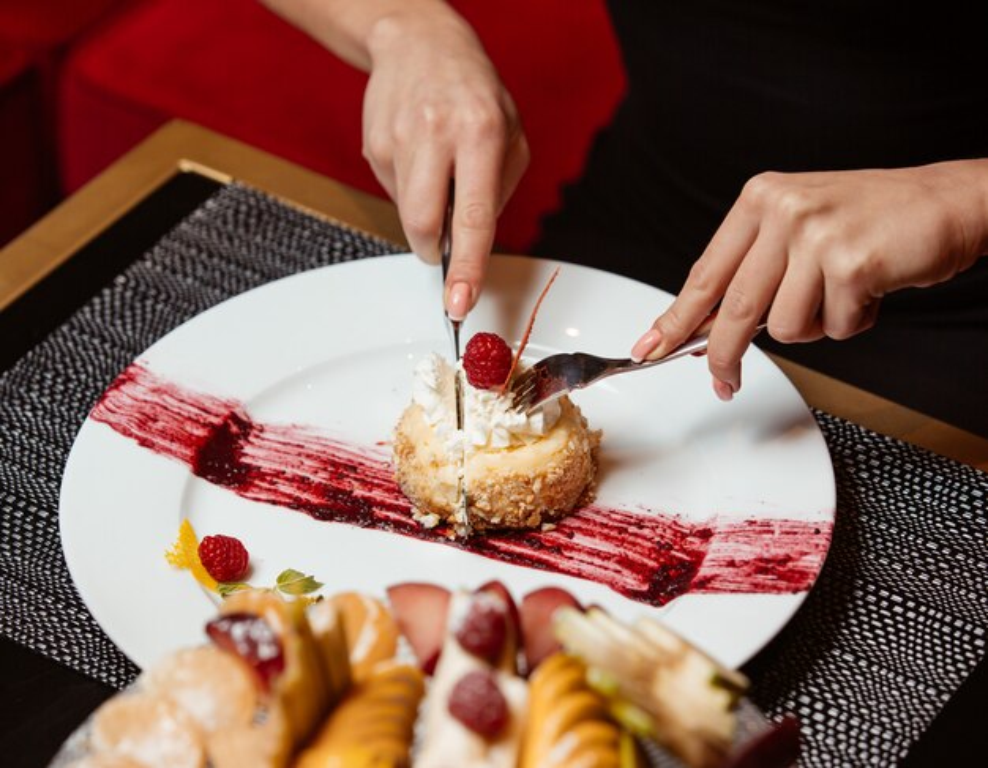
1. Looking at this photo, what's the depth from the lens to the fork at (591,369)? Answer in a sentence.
It's 77 cm away.
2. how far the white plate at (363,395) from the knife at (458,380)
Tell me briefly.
Around 7 cm.
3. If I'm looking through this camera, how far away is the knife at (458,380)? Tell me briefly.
About 76 cm.
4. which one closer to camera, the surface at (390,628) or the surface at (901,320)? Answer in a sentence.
It looks like the surface at (390,628) is nearer.
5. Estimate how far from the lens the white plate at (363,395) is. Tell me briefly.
Approximately 82 cm.
